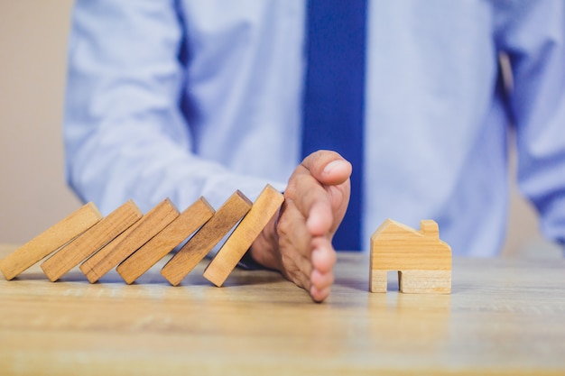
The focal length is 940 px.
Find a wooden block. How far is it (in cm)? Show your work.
Position in the image: (244, 235)
Endpoints: (210, 281), (277, 190)
Span in the image = √((277 − 210)² + (281 − 190)²) = 113 px
True span ≈ 7.2 cm
Distance = focal length × true span / span in the image = 940 × 7.2 / 113 = 59.9 cm
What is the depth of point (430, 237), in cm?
59.5
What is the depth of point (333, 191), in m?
0.607
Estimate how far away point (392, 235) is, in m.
0.595
